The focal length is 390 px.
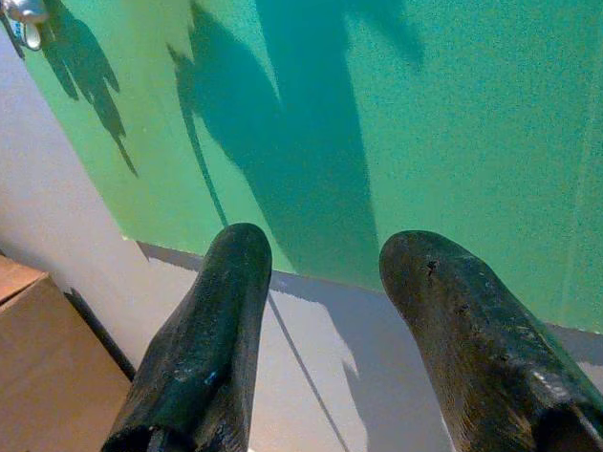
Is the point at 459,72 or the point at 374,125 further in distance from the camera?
the point at 374,125

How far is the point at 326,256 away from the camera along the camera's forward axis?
10.61 inches

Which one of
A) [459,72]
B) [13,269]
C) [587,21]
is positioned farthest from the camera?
[13,269]

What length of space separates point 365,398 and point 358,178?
0.254 meters

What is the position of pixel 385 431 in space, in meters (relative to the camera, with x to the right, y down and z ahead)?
(0.086, 0.213, 0.395)

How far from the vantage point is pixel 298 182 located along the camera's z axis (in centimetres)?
24.4

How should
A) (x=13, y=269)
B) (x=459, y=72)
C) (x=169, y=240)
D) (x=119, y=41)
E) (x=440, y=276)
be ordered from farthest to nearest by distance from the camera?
(x=13, y=269)
(x=169, y=240)
(x=119, y=41)
(x=459, y=72)
(x=440, y=276)

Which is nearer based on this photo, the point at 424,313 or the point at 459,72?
the point at 424,313

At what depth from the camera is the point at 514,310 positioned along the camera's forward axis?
0.211ft

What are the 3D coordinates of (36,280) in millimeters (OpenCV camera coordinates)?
(-483, 99, 690)

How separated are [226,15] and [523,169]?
0.171 m

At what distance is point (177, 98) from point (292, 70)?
3.95 inches

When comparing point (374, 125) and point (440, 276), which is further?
point (374, 125)

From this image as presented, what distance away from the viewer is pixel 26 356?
686 mm

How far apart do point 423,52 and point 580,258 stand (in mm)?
120

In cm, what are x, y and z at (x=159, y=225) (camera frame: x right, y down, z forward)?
(-14.1, -0.1, 37.6)

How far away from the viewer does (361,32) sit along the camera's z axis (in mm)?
175

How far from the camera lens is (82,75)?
30.5 centimetres

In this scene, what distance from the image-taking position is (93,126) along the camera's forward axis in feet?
1.116

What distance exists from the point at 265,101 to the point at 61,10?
0.180 metres

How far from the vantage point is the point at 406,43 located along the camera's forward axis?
16.7 cm

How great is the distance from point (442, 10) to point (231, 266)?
0.463 ft

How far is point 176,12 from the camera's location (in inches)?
8.78
